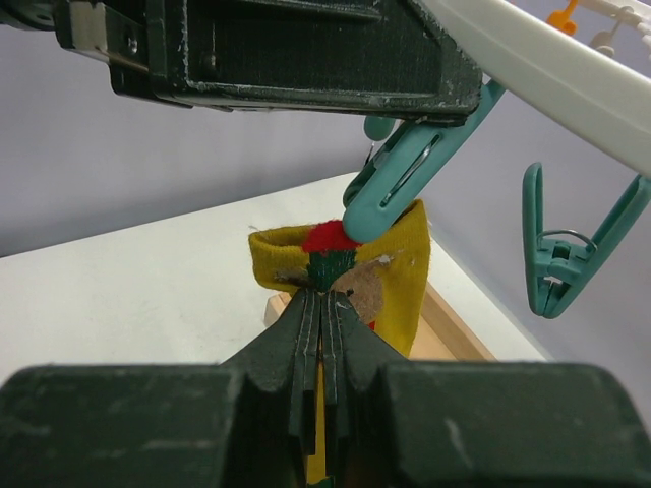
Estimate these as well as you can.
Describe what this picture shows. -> Black gripper fingers are holding a yellow patterned sock-like item near teal clips on a white hanging frame, with a light wooden tray on a white surface behind it.
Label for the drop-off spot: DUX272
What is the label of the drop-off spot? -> It is DUX272.
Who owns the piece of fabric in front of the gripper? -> I can't tell from the photo who owns it.
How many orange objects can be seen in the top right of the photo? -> There is one orange object there.
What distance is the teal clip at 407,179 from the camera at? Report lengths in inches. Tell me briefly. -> 4.9 in from the camera.
